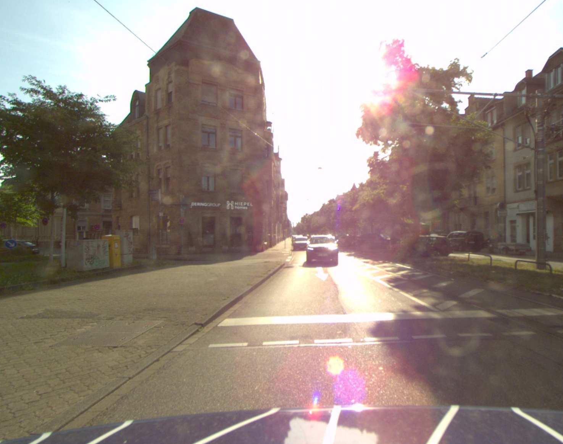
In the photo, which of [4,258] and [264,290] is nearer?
[264,290]

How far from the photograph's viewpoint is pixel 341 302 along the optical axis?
8.36 m

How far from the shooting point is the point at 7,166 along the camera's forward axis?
14.5m

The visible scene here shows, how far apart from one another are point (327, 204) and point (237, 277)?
59.1 m

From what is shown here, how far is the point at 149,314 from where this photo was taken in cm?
723

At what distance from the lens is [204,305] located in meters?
7.95

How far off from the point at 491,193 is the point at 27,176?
112 feet

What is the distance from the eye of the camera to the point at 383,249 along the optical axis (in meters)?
31.2

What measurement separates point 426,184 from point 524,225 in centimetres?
1474

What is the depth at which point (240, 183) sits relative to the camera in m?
31.2

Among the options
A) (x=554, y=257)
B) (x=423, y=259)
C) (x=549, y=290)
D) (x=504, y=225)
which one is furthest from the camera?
(x=504, y=225)

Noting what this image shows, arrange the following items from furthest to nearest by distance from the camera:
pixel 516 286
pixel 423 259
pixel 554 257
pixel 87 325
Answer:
1. pixel 554 257
2. pixel 423 259
3. pixel 516 286
4. pixel 87 325

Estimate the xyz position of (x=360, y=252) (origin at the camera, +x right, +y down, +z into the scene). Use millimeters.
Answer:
(7455, 2856, 31404)

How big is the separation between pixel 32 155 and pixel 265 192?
20.4 metres

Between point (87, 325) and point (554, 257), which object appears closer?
point (87, 325)

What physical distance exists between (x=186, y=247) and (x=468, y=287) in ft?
75.8

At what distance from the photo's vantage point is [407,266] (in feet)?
55.9

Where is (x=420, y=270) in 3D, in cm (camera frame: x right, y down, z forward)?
(647, 222, 1517)

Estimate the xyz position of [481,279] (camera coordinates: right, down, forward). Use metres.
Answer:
(6.86, 1.96, 10.90)

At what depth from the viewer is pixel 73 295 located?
954 cm

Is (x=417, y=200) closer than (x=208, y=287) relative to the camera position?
No

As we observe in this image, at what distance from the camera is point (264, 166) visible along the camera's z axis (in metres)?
32.3

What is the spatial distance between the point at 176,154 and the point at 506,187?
28553mm
